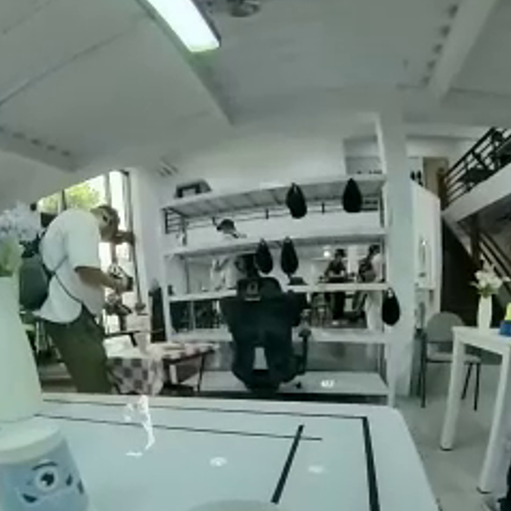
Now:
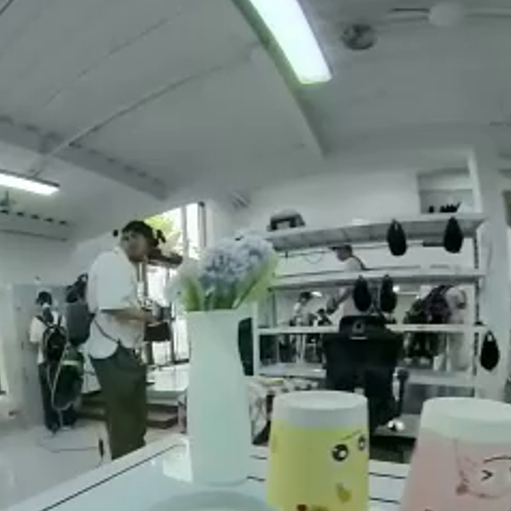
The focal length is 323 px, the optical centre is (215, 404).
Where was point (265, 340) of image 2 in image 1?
[177, 306]
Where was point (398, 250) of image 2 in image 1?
[298, 212]
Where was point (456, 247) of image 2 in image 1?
[356, 208]
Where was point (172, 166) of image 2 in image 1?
[80, 138]
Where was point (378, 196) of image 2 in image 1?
[308, 163]
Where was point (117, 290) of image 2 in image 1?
moved
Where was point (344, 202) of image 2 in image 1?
[272, 170]
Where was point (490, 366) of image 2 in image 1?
[392, 321]
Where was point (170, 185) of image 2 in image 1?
[80, 157]
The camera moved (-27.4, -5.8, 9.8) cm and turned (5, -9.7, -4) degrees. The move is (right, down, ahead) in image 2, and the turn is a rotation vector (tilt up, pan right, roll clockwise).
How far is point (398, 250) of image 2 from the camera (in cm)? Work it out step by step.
Same point in image 1: (298, 212)
Lens distortion: too large to triangulate
Depth by eye ≈ 214.2 cm
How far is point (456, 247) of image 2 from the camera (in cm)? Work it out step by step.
Same point in image 1: (356, 208)
Lens distortion: too large to triangulate
Depth by eye ≈ 193.3 cm
